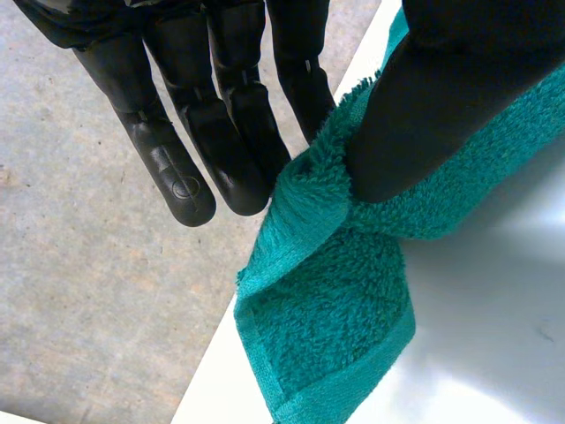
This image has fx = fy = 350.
closer to camera (the spot at pixel <146, 314> vs the spot at pixel <532, 209>) ... the spot at pixel <532, 209>
the spot at pixel <95, 164> observed depth ... 56.1cm
camera depth of the spot at pixel <524, 404> ... 13.8cm
distance camera to the spot at pixel <510, 342> ... 15.3cm
depth of the spot at pixel <490, 268> ... 18.0cm
distance camera to the spot at pixel <124, 177> ... 57.4cm
true distance the spot at pixel <124, 177> to the spot at pixel <95, 164> ... 4.8cm
